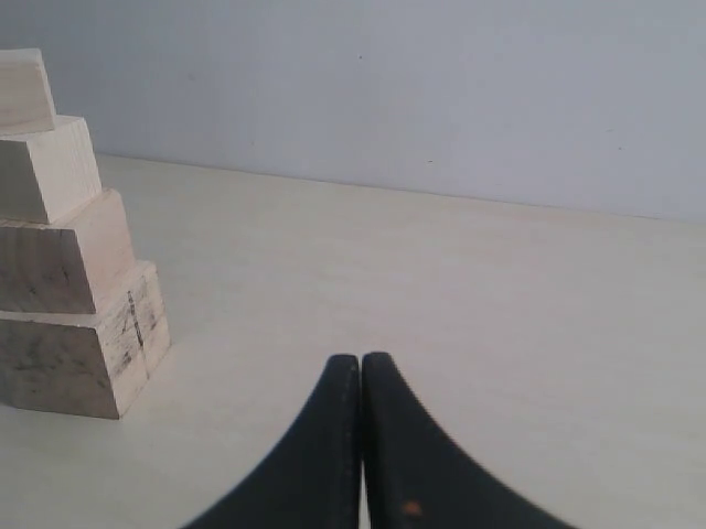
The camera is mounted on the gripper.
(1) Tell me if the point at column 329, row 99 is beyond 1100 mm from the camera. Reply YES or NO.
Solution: NO
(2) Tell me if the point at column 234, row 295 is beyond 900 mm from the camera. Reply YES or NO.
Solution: NO
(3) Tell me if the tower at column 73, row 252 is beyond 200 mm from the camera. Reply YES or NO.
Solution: YES
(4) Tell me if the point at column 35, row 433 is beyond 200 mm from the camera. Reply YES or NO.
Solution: YES
